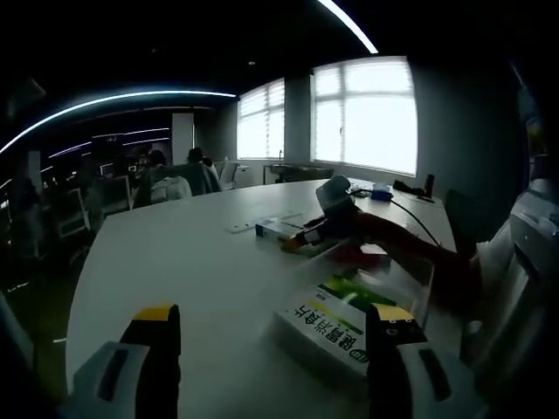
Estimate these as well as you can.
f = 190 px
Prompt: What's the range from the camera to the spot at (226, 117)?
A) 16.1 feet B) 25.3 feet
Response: A) 16.1 feet

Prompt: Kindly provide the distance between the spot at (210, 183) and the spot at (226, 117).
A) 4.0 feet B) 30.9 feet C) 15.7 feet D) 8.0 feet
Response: C) 15.7 feet

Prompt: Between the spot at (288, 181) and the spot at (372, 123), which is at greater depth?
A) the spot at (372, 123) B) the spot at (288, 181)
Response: B) the spot at (288, 181)

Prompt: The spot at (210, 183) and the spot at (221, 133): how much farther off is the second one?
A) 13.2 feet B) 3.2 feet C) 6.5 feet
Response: A) 13.2 feet

